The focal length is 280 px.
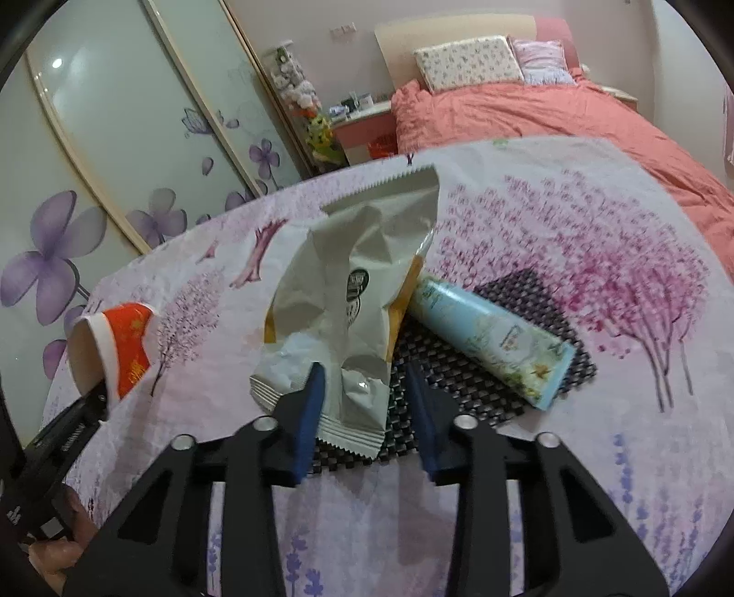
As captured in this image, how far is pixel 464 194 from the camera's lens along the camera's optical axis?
21.4 centimetres

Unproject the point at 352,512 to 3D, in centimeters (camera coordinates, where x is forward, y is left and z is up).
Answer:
(10.0, 0.7, -9.4)

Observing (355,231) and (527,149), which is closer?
(355,231)

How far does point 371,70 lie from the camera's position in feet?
4.907

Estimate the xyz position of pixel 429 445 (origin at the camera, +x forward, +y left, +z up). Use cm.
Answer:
(7.2, -1.8, -4.2)

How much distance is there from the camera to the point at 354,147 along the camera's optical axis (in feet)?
5.566

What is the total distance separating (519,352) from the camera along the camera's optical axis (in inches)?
4.27

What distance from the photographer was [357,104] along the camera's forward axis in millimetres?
1616

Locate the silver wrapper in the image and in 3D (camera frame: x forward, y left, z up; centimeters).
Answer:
[353, 294], at (12.1, 0.6, 0.2)

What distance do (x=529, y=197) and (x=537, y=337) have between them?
0.136 metres

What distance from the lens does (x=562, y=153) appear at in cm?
21.3

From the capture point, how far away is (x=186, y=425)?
15.5 cm

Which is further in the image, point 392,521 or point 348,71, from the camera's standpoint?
point 348,71

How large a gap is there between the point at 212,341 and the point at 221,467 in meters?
0.161

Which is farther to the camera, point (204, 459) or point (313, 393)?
point (313, 393)

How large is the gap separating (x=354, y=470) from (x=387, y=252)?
101mm

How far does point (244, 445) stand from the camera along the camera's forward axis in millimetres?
64

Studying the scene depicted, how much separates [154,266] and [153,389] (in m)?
0.276
